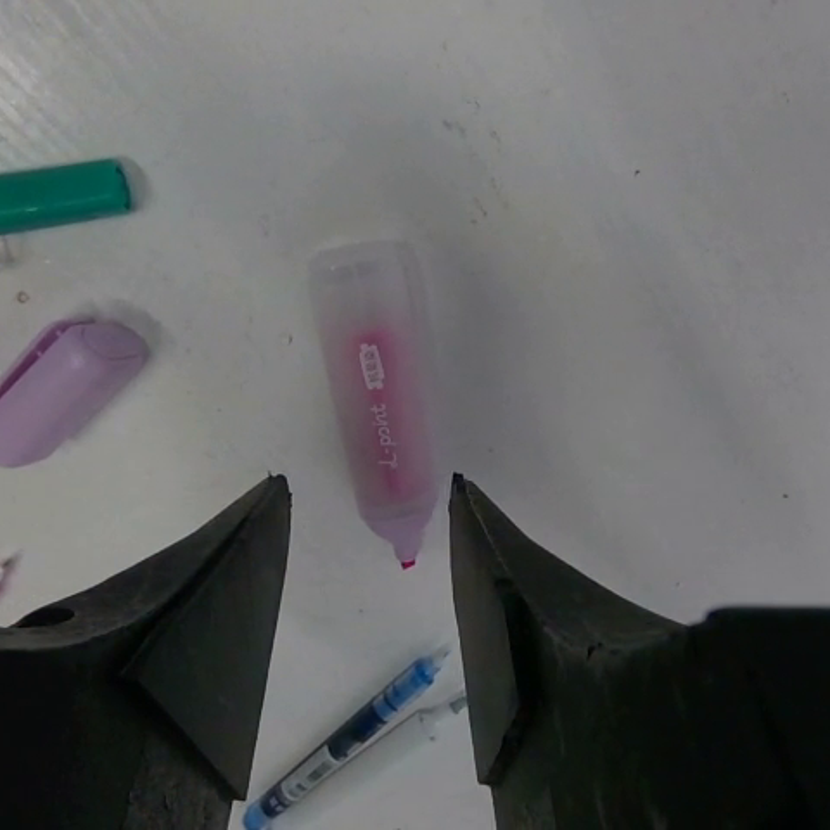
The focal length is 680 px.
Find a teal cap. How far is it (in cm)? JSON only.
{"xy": [25, 199], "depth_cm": 14.4}
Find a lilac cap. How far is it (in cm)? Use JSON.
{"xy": [75, 367], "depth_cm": 15.4}
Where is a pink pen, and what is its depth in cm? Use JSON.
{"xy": [367, 293], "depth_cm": 17.2}
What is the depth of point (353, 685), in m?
0.25
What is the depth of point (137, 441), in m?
0.19
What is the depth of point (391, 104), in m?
0.15
